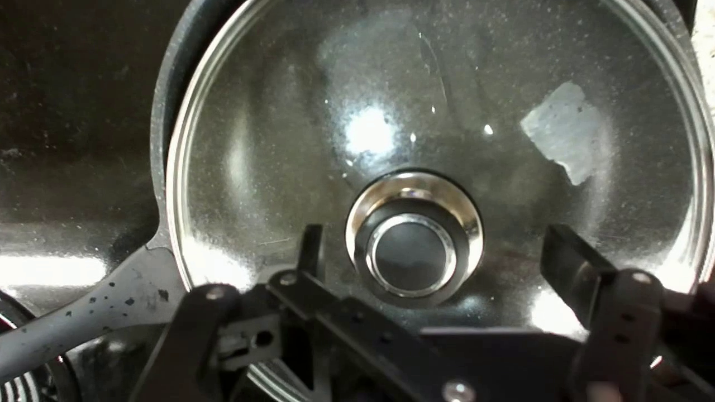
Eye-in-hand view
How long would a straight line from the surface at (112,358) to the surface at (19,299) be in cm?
9.3 centimeters

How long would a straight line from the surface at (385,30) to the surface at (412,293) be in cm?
15.0 centimeters

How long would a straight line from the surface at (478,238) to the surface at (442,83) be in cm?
10.8 centimeters

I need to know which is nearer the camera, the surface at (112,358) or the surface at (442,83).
the surface at (442,83)

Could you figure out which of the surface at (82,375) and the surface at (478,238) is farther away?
the surface at (82,375)

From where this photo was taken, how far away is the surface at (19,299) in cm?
35.6 centimeters

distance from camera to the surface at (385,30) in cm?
23.2 centimeters

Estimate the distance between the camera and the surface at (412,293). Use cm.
16.4 centimeters

